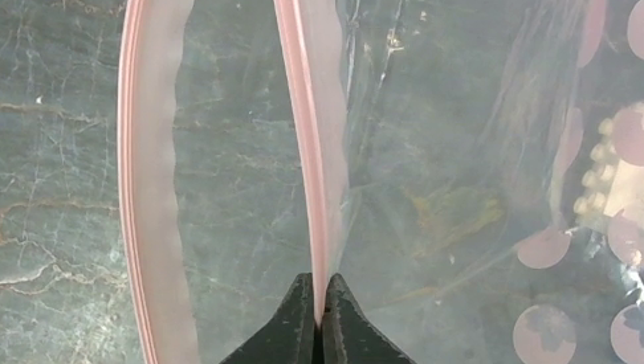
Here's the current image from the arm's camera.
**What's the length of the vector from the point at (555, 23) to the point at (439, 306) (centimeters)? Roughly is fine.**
18

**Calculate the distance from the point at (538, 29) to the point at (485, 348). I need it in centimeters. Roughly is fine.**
18

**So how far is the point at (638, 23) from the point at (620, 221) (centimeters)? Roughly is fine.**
12

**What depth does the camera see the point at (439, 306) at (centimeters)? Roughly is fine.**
30

